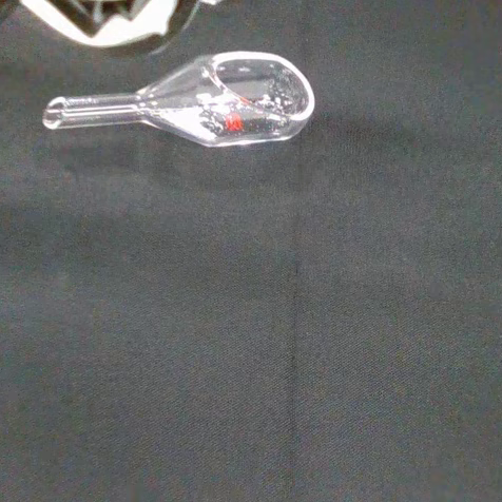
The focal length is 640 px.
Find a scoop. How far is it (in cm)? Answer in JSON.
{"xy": [209, 100], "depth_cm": 25.5}
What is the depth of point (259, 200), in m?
0.263
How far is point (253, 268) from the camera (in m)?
0.249
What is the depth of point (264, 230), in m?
0.258
